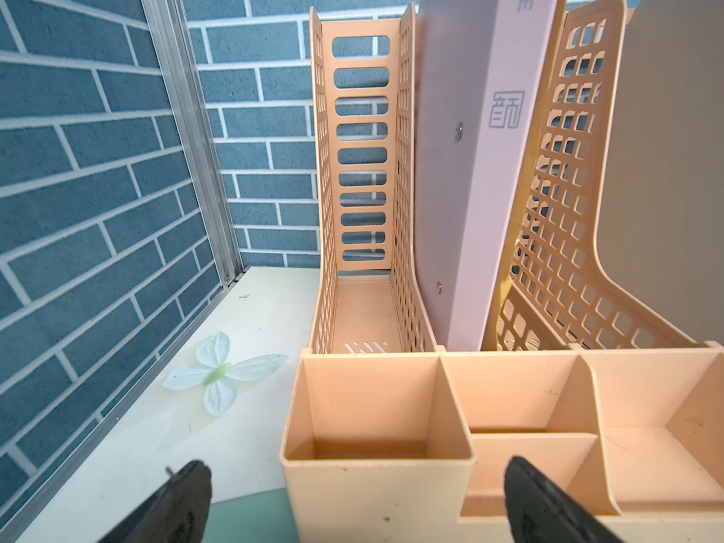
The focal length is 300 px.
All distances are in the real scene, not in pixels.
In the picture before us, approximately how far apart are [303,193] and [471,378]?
36.6 centimetres

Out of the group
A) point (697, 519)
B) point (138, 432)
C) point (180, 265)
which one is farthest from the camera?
point (180, 265)

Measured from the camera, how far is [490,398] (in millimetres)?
186

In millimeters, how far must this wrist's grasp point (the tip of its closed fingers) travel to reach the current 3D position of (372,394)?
91

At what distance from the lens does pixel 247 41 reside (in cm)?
39.0

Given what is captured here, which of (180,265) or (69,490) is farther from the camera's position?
(180,265)

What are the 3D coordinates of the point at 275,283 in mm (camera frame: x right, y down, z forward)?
(-129, 17, 451)

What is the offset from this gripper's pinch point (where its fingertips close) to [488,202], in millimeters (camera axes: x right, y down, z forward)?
(59, -83, 48)

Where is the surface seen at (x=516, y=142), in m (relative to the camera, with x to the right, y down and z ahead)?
(0.064, -0.050, 0.128)

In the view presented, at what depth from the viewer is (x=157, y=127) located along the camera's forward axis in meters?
0.380

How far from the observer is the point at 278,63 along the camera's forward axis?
0.395m

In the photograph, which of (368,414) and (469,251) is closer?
(469,251)

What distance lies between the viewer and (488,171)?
0.136 metres

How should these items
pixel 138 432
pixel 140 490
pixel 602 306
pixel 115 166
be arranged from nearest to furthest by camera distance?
pixel 140 490
pixel 138 432
pixel 602 306
pixel 115 166

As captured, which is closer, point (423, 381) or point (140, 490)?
point (423, 381)

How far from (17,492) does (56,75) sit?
0.333 meters

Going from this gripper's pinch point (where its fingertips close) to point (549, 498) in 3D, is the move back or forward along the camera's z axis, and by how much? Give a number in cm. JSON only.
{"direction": "back", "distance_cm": 2.2}

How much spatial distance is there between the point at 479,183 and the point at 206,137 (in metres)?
0.428

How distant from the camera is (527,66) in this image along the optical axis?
11.7 cm

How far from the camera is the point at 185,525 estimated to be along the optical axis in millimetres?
75

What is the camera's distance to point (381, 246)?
1.395ft

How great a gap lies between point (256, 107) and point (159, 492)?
0.445m

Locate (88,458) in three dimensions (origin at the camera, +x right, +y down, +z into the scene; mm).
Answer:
(-218, 139, 235)

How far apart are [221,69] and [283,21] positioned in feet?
0.331

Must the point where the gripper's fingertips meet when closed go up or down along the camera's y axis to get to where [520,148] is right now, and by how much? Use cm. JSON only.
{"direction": "up", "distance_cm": 10.1}

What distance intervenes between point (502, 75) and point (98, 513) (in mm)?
334

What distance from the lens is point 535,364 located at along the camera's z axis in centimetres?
17.5
